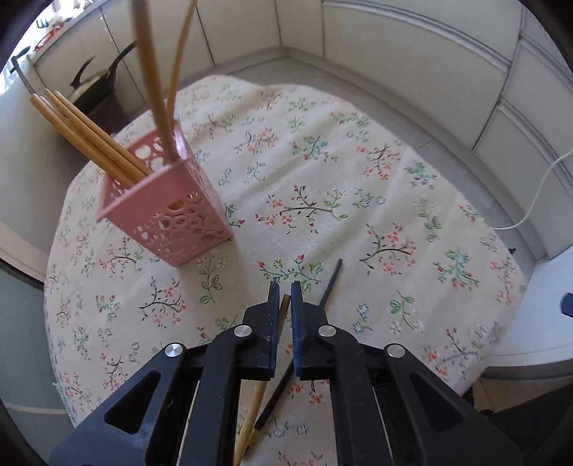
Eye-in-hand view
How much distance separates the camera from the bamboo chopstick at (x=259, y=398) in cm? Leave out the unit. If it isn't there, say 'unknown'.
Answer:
13.7
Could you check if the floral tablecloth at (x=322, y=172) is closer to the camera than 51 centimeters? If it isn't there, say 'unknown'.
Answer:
yes
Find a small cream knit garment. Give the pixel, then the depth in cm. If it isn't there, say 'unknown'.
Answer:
unknown
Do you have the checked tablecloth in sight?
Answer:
no
